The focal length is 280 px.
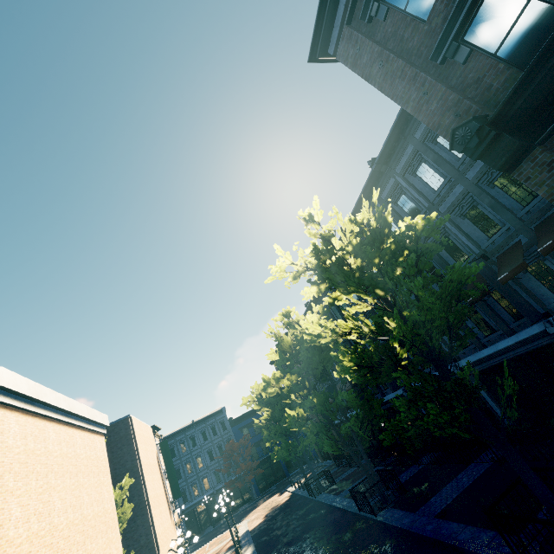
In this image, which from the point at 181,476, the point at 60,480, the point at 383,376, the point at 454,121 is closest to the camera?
the point at 454,121

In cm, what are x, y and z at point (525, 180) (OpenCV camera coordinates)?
(548, -212, 610)

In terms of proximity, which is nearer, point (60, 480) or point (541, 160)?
point (541, 160)

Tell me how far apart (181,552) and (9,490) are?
28.3 feet

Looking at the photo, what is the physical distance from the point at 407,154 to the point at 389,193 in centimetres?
207

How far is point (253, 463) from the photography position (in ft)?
136

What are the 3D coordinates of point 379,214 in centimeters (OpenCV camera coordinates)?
(295, -180, 796)

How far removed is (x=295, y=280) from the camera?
27.7ft

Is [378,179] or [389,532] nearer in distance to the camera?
[389,532]

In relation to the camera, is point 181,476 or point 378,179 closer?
point 378,179

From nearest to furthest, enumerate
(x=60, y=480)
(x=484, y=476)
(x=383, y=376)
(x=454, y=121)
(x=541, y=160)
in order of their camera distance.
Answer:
(x=541, y=160) → (x=454, y=121) → (x=383, y=376) → (x=60, y=480) → (x=484, y=476)

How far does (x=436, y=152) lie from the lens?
468 inches

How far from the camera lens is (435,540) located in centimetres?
905

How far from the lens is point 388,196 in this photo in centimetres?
1472

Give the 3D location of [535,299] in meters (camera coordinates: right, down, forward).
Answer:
(9.51, 0.84, 10.20)

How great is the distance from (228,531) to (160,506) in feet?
41.0

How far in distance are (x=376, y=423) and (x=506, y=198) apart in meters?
11.7

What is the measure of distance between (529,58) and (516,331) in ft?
32.4

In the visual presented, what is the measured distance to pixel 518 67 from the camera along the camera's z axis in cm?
584

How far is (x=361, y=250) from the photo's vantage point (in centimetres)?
781

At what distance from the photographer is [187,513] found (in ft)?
127

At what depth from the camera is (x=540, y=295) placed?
10180 mm

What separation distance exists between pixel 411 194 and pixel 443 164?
197 cm
